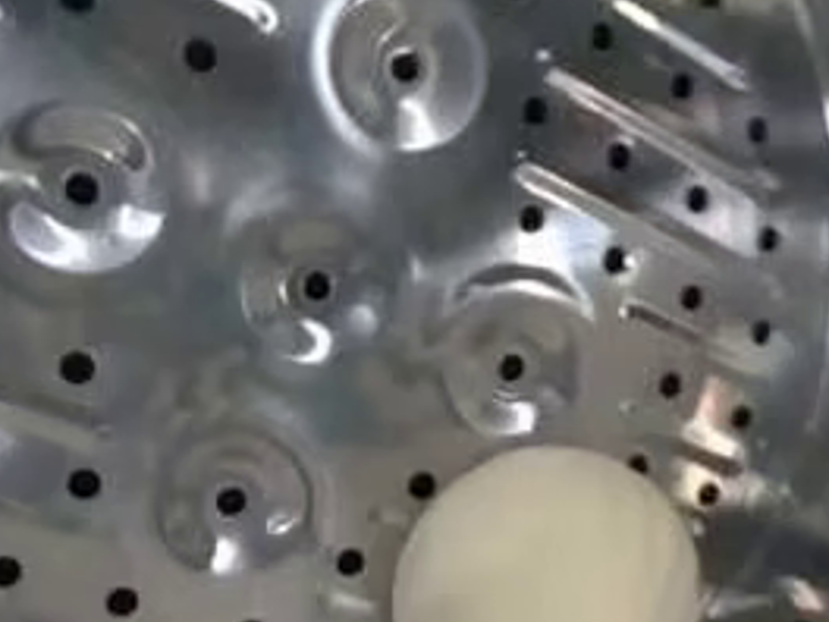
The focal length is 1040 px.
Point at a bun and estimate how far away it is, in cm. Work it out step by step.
Position in the image: (544, 601)
Opposite edges: (394, 596), (701, 596)
Size in the image = 701 - 394 = 307 px
True size ≈ 7.5 cm
Distance from the camera = focal length · true size / size in the image = 1040 · 7.5 / 307 = 25.4 cm
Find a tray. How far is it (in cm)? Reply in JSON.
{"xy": [14, 290], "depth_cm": 20.7}
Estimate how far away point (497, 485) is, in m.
0.255
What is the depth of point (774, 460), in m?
0.279
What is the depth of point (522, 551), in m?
0.246
